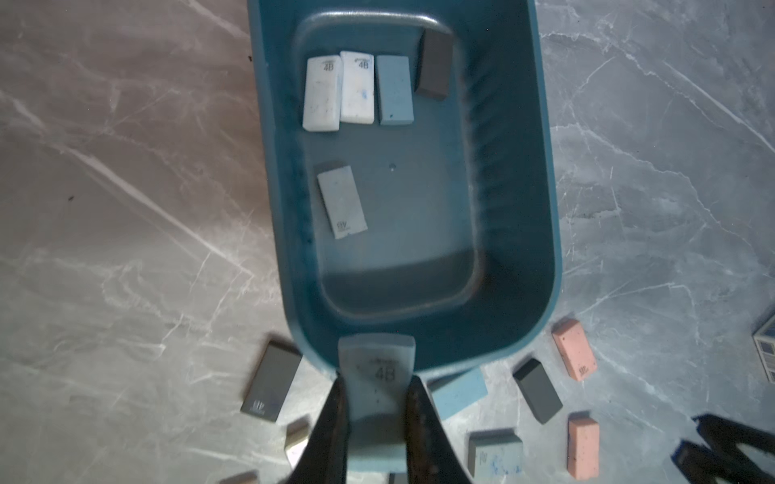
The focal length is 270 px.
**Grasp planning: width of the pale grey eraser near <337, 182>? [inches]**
~1.0 in

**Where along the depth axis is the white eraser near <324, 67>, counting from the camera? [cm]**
~18.5 cm

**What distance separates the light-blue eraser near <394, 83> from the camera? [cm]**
~19.9 cm

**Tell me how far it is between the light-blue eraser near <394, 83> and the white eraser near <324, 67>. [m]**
~0.050 m

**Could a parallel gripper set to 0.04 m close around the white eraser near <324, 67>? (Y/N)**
Y

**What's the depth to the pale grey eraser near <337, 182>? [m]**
~0.191 m

